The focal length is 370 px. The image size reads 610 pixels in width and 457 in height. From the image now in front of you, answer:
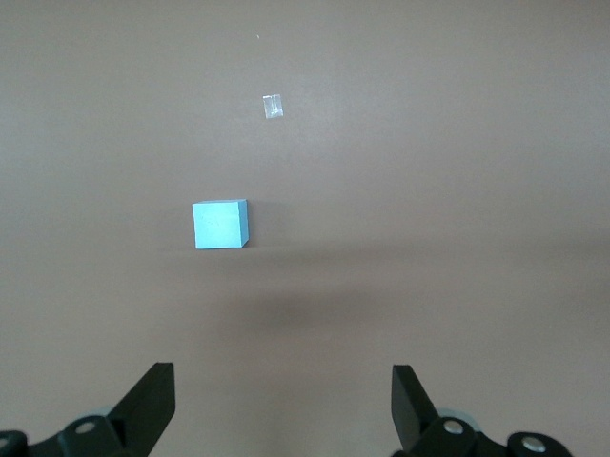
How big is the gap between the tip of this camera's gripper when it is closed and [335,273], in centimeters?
39.0

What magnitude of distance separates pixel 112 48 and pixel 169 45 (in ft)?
0.250

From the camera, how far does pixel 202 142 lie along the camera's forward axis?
51.6 centimetres

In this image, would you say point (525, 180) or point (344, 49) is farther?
point (525, 180)

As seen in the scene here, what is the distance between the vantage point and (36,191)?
528 millimetres

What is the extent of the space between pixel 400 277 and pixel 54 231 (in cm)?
51.6

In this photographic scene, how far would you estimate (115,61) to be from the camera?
0.495 m

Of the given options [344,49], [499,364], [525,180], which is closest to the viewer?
[344,49]

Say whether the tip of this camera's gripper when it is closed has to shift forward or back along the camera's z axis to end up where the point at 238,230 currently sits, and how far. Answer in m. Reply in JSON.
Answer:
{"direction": "forward", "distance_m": 0.312}

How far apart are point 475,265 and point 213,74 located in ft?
1.516

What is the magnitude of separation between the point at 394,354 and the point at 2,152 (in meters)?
0.644

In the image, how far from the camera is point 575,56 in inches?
19.50

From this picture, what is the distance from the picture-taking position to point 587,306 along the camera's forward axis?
56.0 cm

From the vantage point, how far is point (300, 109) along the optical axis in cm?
50.8

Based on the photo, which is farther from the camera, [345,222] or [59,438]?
[345,222]

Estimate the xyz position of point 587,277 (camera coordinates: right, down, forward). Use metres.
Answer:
(0.422, 0.068, 0.552)

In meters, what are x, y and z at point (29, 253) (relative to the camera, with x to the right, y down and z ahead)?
(-0.415, 0.031, 0.545)

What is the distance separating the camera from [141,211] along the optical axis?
0.534m

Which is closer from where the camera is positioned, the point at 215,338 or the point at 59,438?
the point at 59,438

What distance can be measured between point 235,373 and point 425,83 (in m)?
0.513

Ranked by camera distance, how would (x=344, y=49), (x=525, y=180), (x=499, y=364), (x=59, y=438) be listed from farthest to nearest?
1. (x=499, y=364)
2. (x=525, y=180)
3. (x=344, y=49)
4. (x=59, y=438)

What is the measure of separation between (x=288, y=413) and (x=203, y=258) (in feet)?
0.937

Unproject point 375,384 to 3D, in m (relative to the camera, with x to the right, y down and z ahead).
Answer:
(0.106, 0.240, 0.583)

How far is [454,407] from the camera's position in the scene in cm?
58.9

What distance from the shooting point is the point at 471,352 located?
0.573 m

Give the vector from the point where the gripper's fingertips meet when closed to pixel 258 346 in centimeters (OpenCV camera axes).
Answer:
(-6.6, 11.4, 40.8)

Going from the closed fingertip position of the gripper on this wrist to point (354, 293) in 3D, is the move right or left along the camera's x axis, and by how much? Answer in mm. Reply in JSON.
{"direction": "right", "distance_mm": 80}
